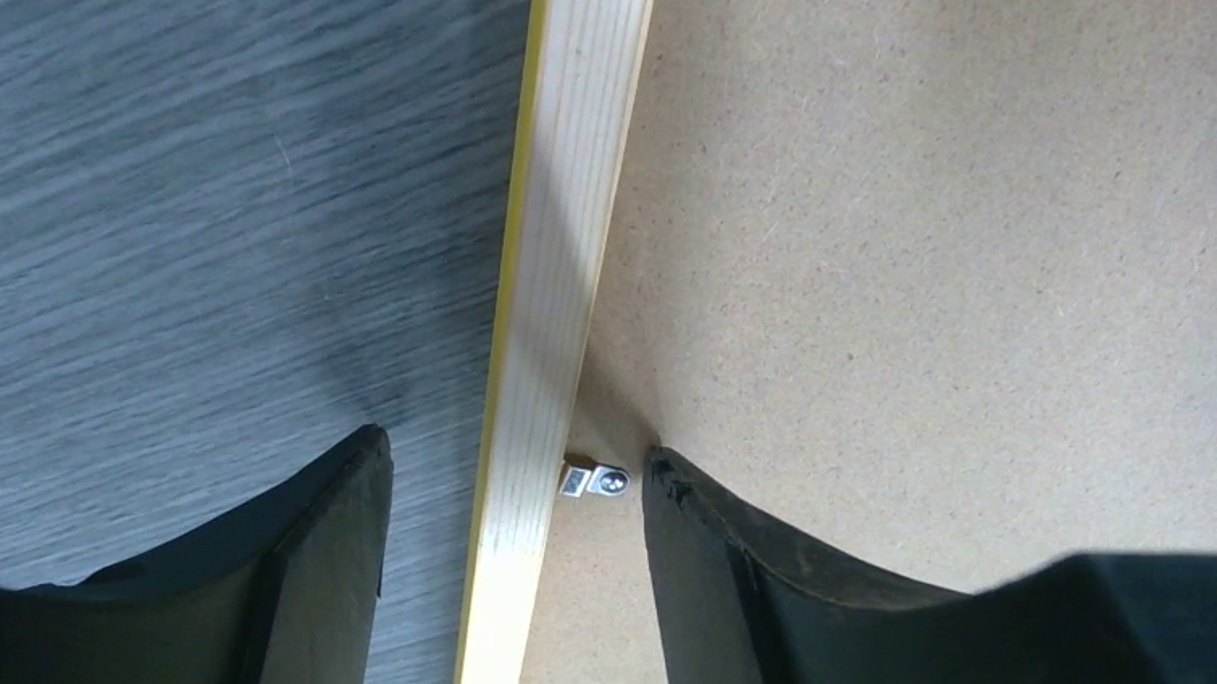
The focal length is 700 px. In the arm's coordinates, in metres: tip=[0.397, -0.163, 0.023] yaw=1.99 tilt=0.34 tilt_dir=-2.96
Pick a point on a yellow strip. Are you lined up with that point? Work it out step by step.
Yellow strip: at (510, 271)
Going straight down, the gripper lands at: (517, 450)
Offset right in the image: about 0.000 m
Offset up in the image: about 0.041 m
Image right, in the arm's axes = (cos(yaw), sin(yaw)) = (cos(1.99), sin(1.99)) = (-0.407, 0.913)
Image up, in the arm's axes = (-sin(yaw), cos(yaw)) = (-0.913, -0.407)
Move = offset right * image right + offset up * image up = 0.000 * (-0.407, 0.913) + 0.041 * (-0.913, -0.407) = (-0.037, -0.017) m
Goal = tip + move = (0.397, -0.163) + (-0.037, -0.017) = (0.360, -0.180) m
Length of the move = sqrt((-0.037)^2 + (-0.017)^2) = 0.041 m
Lined up (within 0.02 m)? 0.041 >= 0.02, so no
